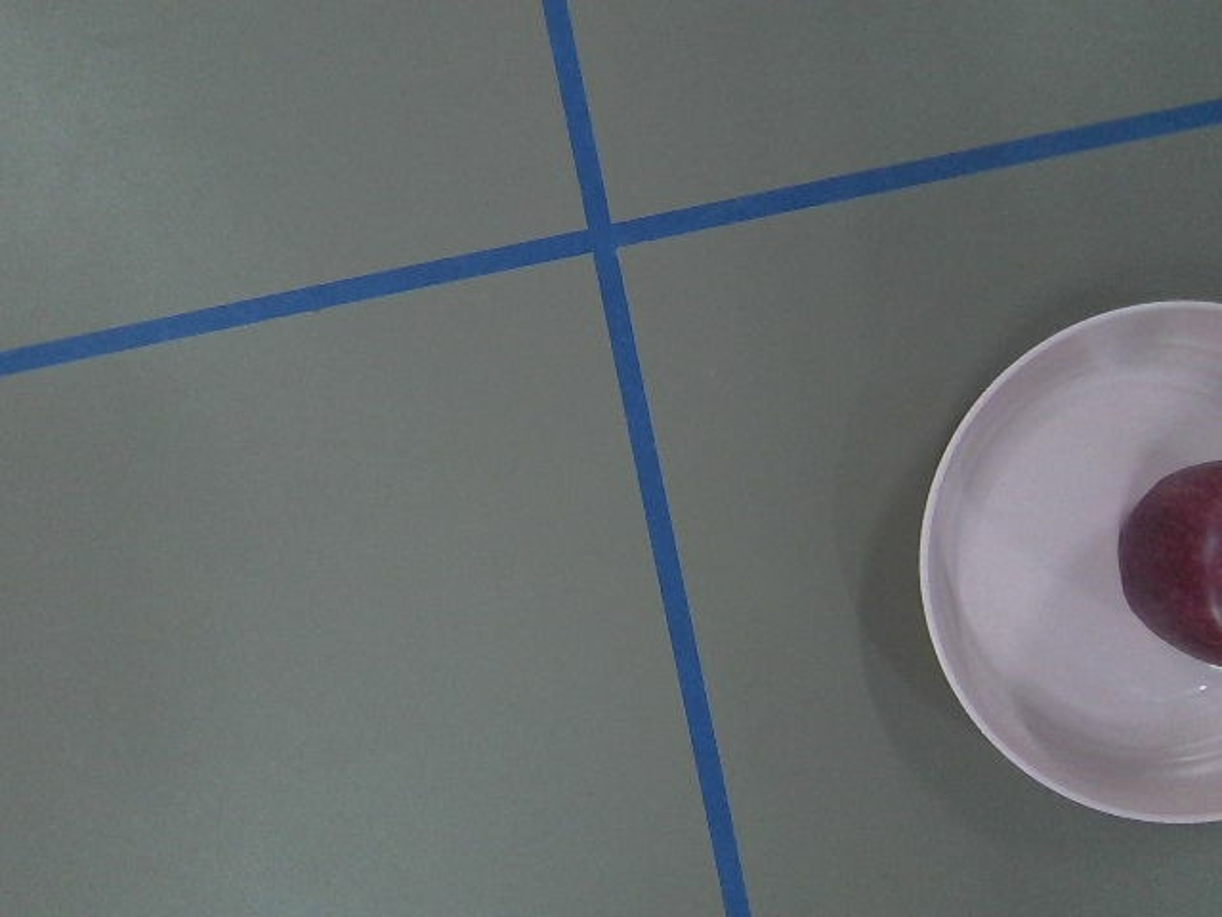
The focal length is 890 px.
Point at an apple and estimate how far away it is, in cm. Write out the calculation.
Pixel: (1180, 574)
Edge pixels: (1170, 474), (1170, 642)
Size in pixels = 642 - 474 = 168 px
True size: about 6.2 cm
Depth = focal length * true size / size in pixels = 890 * 6.2 / 168 = 32.8 cm
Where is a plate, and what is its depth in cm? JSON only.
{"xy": [1020, 574], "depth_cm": 35.9}
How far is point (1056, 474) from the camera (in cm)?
35.8
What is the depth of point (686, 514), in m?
0.37
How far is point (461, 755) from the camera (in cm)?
37.3
